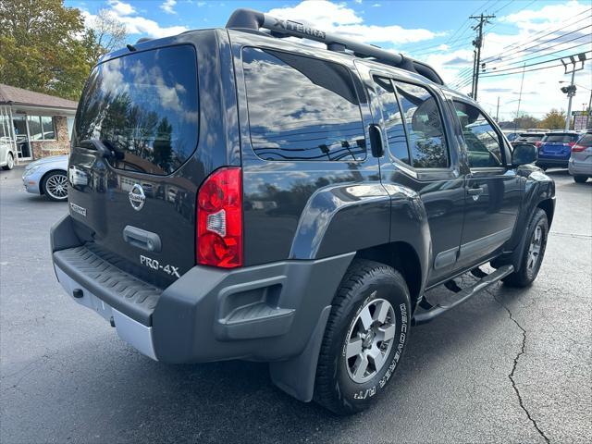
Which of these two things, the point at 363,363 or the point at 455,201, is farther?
the point at 455,201

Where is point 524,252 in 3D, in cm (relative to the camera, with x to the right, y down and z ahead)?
(229, 31, 443)

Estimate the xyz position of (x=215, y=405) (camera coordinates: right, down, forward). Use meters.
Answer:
(-0.48, 1.10, 2.65)

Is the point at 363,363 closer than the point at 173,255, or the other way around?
the point at 173,255

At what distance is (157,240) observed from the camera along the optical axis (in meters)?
2.18

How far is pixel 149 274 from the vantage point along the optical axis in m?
2.34

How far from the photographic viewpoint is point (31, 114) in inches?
873

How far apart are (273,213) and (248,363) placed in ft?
5.04

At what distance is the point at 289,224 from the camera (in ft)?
6.77

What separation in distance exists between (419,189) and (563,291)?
9.50 feet

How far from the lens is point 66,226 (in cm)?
310

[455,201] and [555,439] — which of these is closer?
[555,439]

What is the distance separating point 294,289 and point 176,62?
1244 millimetres

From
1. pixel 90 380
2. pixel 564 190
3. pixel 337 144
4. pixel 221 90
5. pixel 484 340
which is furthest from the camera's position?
pixel 564 190

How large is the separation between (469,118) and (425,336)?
6.01 ft

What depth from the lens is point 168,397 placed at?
8.95ft

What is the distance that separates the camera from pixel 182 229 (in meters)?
2.05

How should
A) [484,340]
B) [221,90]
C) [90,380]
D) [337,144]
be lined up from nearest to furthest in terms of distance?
[221,90] → [337,144] → [90,380] → [484,340]

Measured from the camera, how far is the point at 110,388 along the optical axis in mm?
2811

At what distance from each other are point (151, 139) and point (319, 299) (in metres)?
1.18

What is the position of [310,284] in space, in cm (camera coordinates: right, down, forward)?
(7, 30, 209)

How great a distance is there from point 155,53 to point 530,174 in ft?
12.0

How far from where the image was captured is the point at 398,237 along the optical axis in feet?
8.45
